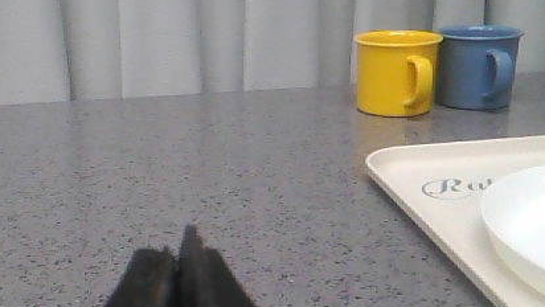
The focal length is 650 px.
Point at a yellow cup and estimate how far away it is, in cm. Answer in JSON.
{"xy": [397, 60], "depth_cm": 57.0}
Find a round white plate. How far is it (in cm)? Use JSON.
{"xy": [541, 212], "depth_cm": 36.6}
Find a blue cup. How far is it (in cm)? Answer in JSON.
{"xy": [476, 57], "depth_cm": 58.3}
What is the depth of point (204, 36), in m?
0.713
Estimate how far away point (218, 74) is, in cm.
72.6
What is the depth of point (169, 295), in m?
0.104
